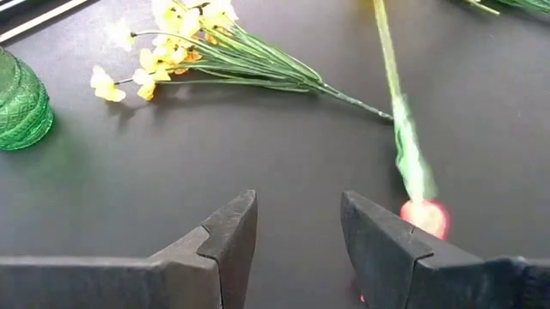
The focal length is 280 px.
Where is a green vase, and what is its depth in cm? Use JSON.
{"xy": [26, 111], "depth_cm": 22.2}
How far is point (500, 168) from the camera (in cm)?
28.6
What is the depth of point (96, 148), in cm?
25.0
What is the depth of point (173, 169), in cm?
25.0
